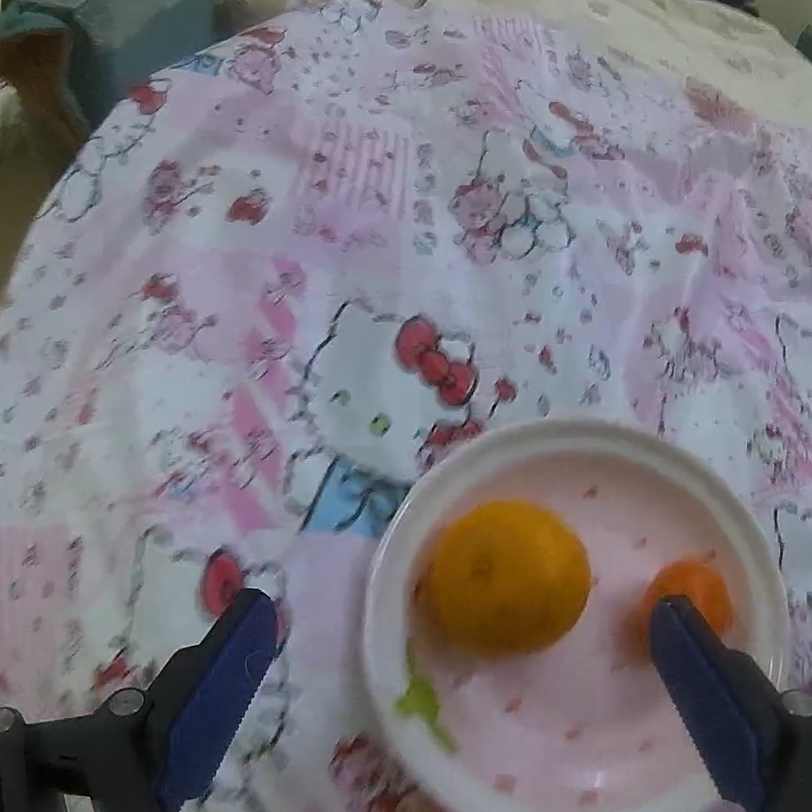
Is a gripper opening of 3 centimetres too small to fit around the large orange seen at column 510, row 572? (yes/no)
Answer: yes
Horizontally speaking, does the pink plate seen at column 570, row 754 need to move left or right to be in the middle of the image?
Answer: left
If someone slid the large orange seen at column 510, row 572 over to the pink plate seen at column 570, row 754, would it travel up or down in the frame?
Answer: down
